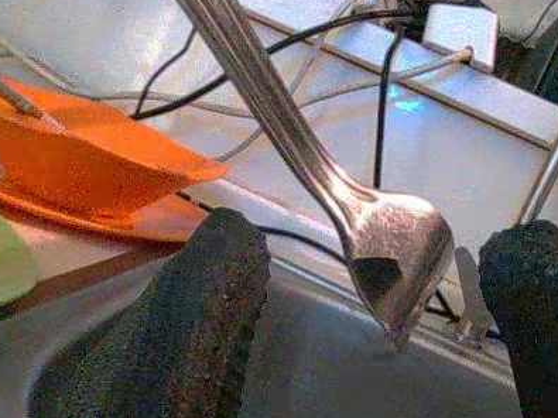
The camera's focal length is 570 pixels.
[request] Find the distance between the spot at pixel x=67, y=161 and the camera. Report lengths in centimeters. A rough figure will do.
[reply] It's roughly 35 centimeters from the lens.
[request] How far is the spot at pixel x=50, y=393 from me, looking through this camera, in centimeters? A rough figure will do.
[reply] Around 22 centimeters.
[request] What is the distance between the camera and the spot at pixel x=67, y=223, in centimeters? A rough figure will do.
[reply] 37 centimeters, roughly.
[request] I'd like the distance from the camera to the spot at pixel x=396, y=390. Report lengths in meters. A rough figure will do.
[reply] Close to 0.47 meters.
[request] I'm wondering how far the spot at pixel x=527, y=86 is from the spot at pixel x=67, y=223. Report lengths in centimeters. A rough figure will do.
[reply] ~51 centimeters
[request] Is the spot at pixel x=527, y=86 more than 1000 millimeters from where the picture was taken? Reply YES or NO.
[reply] NO
